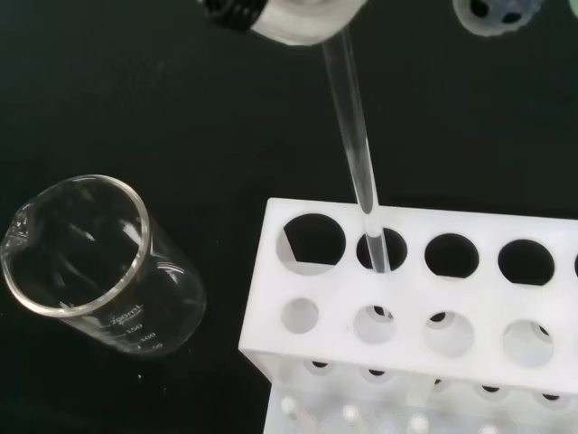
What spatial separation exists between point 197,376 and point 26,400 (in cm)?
10.1

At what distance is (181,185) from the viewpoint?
365 millimetres

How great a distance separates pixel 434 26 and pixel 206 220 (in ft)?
0.68

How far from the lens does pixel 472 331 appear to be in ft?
0.68

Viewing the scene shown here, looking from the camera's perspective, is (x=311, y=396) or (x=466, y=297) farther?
(x=311, y=396)

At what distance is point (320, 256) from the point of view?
32.7cm

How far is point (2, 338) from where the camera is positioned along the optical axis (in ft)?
1.10

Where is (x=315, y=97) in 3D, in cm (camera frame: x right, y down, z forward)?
(1.7, -8.3, 37.7)

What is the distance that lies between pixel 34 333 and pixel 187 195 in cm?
12.3

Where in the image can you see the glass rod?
(355, 146)

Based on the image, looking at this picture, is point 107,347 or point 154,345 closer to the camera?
point 154,345

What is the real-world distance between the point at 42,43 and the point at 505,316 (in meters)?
0.41

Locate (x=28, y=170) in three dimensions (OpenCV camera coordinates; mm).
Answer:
(-185, -33, 392)

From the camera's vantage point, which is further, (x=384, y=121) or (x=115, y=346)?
(x=384, y=121)

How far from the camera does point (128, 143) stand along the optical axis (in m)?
0.39

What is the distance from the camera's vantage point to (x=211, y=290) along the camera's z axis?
1.076 feet

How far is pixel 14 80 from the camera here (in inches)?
17.09

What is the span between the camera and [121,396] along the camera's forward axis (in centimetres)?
30.9
